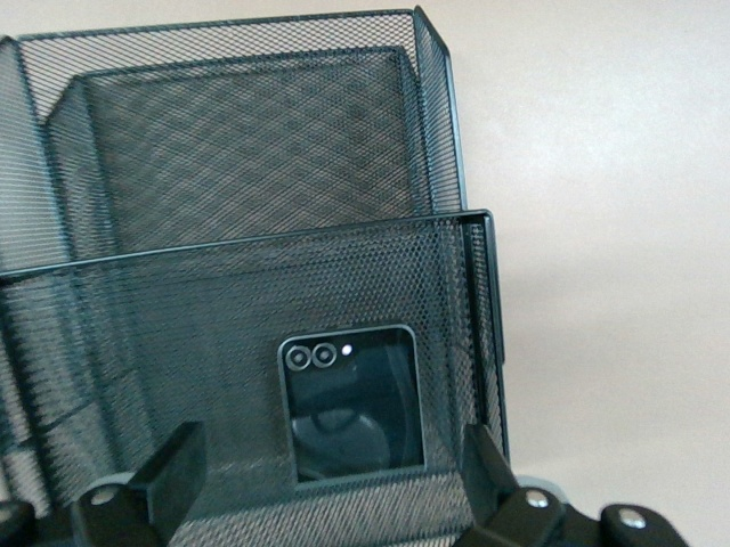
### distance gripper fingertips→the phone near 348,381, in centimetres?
around 6.5 centimetres

